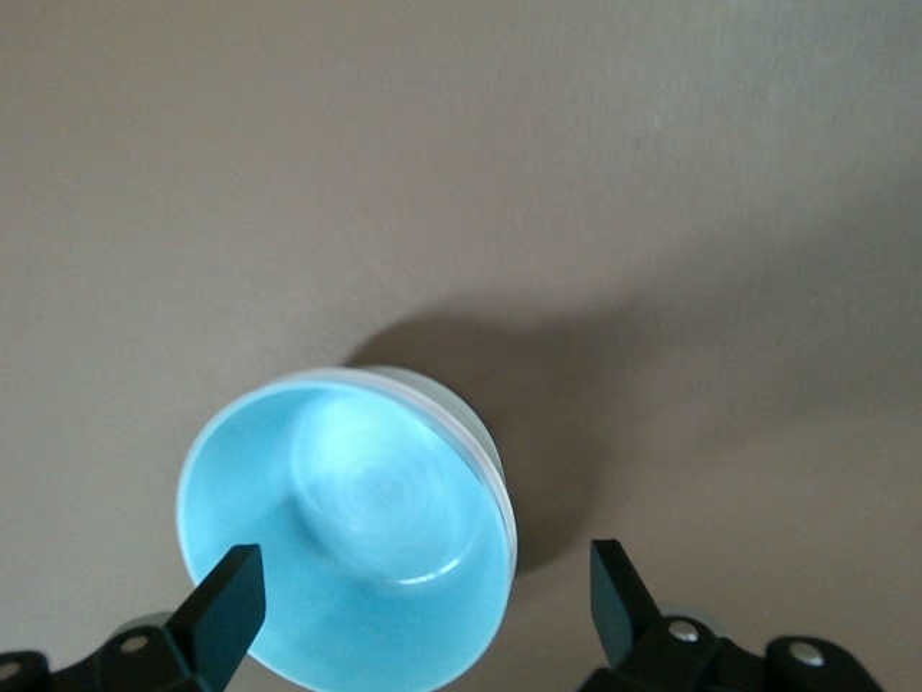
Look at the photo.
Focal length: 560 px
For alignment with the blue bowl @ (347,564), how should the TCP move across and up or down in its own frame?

left: 37 mm; down: 37 mm

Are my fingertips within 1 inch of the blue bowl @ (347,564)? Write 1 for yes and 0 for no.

0

